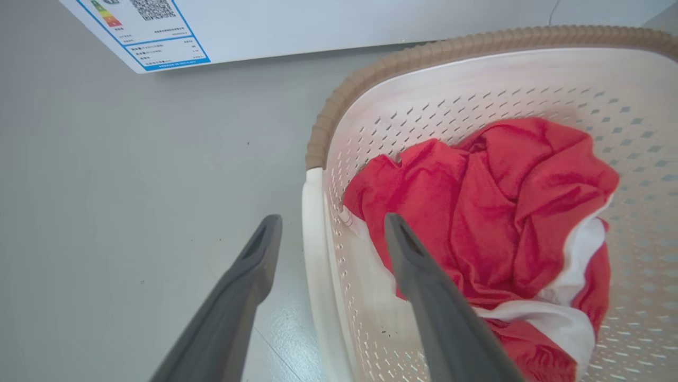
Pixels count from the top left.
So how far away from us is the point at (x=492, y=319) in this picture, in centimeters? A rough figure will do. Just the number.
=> 19
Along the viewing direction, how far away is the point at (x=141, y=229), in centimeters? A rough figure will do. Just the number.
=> 26
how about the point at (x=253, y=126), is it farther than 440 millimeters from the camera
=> no
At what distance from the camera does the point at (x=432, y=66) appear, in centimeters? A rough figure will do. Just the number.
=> 15
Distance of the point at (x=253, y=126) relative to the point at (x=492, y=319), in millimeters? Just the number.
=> 279
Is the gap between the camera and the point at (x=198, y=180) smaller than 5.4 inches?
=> no
